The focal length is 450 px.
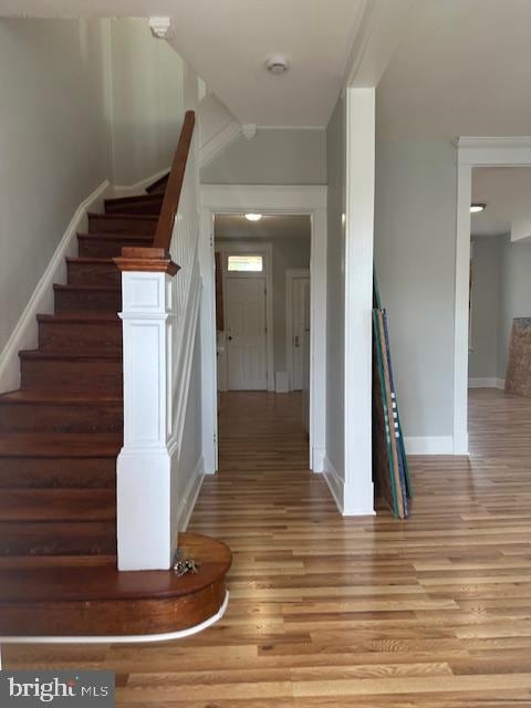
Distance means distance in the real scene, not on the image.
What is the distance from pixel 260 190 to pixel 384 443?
2057 millimetres

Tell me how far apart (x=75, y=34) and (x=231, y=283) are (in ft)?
15.5

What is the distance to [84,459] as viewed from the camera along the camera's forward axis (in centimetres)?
200

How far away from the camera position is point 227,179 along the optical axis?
344 cm

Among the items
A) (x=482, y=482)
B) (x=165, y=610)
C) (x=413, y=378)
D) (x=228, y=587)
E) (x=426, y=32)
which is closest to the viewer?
(x=165, y=610)

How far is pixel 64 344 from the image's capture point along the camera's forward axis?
8.54 feet

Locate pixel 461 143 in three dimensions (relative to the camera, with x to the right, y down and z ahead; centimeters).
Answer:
(158, -170, 365)

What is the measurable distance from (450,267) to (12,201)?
3.20 meters

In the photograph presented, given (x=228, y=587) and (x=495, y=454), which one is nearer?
(x=228, y=587)

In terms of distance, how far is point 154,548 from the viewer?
5.72ft

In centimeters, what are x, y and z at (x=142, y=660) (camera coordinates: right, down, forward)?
(-41, 102, 151)

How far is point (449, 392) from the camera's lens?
3.80 metres

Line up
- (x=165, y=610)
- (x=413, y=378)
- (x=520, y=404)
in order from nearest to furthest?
(x=165, y=610) < (x=413, y=378) < (x=520, y=404)

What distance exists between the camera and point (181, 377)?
2523mm

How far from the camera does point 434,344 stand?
3.80 metres

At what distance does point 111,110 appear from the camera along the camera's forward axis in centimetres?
401

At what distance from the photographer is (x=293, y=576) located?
2014 mm

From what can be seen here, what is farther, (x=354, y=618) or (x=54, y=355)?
(x=54, y=355)

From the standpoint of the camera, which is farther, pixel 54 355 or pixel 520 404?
pixel 520 404

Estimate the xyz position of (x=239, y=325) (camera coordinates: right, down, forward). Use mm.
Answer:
(-446, -484, 7758)

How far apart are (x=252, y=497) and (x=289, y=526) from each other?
49cm

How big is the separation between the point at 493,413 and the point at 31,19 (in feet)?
18.8

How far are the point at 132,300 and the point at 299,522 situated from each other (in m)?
1.64
